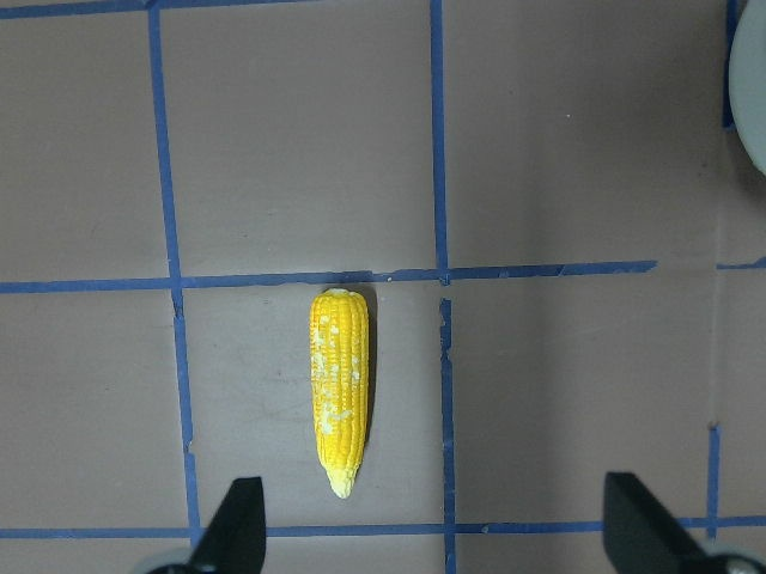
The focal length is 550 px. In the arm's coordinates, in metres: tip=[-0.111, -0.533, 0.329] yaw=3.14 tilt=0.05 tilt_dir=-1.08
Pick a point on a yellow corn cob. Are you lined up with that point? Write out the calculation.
Yellow corn cob: pixel (339, 329)
Where the gripper would land: (411, 326)
Offset right in the picture ≈ -0.059 m
Offset up in the picture ≈ 0.006 m
Picture right, in the arm's axes = (cos(yaw), sin(yaw)) = (cos(3.14), sin(3.14)) = (-1.000, 0.002)
Picture up, in the arm's axes = (-sin(yaw), cos(yaw)) = (-0.002, -1.000)
Move = offset right × picture right + offset up × picture up = -0.059 × (-1.000, 0.002) + 0.006 × (-0.002, -1.000) = (0.059, -0.006) m
Goal = tip + move = (-0.111, -0.533) + (0.059, -0.006) = (-0.052, -0.539) m
Length of the move = √(0.059² + (-0.006)²) = 0.059 m
Lined up (within 0.02 m)? 0.059 ≥ 0.02, so no
